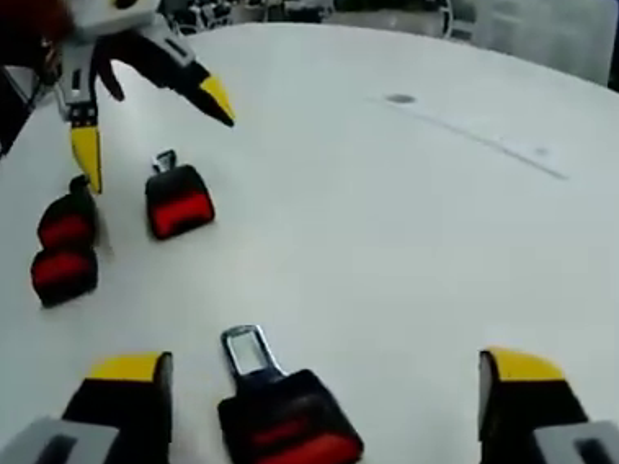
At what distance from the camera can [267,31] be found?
46.35 inches

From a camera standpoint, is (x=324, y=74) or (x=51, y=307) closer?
(x=51, y=307)

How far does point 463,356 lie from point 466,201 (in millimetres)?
146

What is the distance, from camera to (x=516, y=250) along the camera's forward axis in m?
0.218

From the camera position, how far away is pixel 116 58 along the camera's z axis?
24.4 cm

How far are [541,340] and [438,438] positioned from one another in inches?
3.39

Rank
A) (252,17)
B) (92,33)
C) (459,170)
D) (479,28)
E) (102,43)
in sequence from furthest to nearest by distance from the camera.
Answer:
1. (252,17)
2. (479,28)
3. (459,170)
4. (102,43)
5. (92,33)

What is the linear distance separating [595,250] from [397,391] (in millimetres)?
200

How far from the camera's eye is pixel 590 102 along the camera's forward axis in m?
0.490

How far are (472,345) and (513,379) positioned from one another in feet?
0.347

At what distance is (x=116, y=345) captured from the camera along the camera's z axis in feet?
0.585

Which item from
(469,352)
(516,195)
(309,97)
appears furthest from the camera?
(309,97)

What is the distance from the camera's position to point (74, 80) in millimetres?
206

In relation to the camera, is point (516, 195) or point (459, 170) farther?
point (459, 170)

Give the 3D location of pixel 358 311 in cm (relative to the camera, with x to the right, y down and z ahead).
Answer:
(2.8, 4.6, 19.5)

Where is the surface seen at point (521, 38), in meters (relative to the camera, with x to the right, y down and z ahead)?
(0.618, -0.546, 0.744)

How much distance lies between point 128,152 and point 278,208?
0.248 m

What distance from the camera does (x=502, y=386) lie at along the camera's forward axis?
0.233 ft

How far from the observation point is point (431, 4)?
466.0 centimetres

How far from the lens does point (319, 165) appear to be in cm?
32.3

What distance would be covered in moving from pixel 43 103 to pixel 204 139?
2.694 feet

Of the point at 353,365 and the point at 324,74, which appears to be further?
the point at 324,74

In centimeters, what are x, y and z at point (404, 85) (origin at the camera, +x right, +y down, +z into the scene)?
(15.6, -23.7, 51.5)
